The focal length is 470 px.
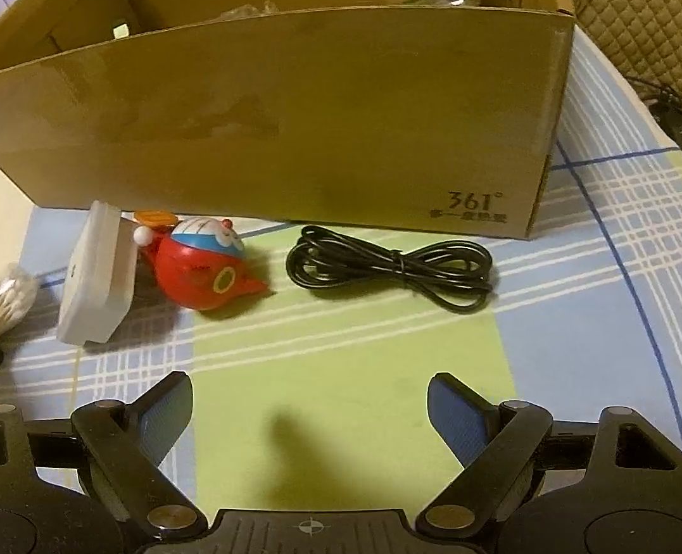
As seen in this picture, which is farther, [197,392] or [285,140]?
[197,392]

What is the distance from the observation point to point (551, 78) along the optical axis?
13.9 cm

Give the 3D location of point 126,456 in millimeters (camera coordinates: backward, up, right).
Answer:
(-71, -31, -36)

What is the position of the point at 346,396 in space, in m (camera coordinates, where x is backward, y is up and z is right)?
(-0.207, -0.053, 0.003)

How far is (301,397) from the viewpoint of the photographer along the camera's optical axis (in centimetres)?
21.0

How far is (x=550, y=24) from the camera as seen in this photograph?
121 millimetres

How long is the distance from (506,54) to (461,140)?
4.6 cm

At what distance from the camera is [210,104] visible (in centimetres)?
18.1

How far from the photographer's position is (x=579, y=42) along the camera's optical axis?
11.88 inches

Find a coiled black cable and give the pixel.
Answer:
(391, 270)

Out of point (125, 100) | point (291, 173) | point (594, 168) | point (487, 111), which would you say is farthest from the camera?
point (594, 168)

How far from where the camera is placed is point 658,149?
244 mm

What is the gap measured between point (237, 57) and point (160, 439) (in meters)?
0.13

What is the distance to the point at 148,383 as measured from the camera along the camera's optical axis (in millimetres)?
225

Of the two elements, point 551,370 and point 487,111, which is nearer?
point 487,111

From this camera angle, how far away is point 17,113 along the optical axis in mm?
201

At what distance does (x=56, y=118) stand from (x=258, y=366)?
0.540ft

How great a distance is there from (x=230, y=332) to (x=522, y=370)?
0.464ft
